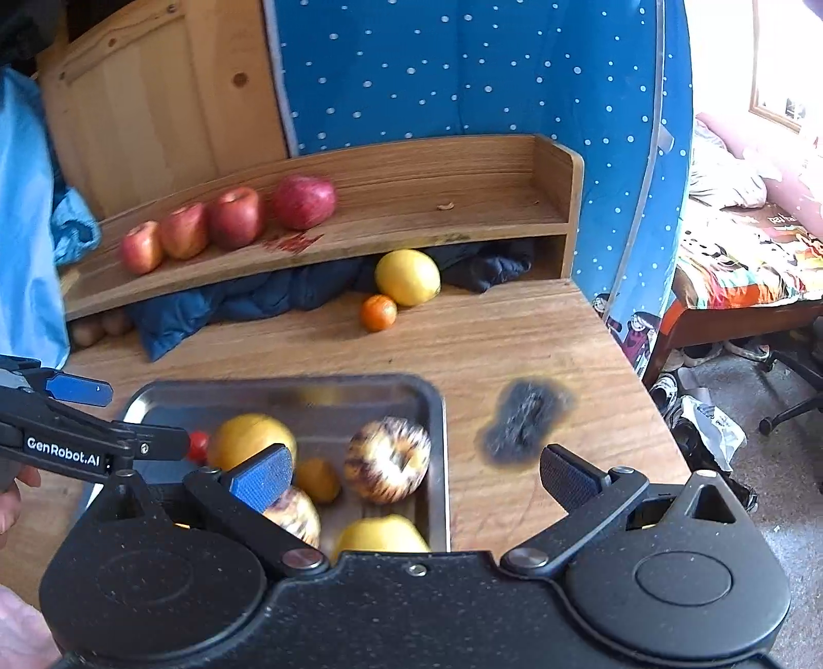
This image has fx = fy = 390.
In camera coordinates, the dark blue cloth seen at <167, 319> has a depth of 367 millimetres.
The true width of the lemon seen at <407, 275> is 61 millimetres.
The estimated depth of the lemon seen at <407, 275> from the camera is 356 millimetres.
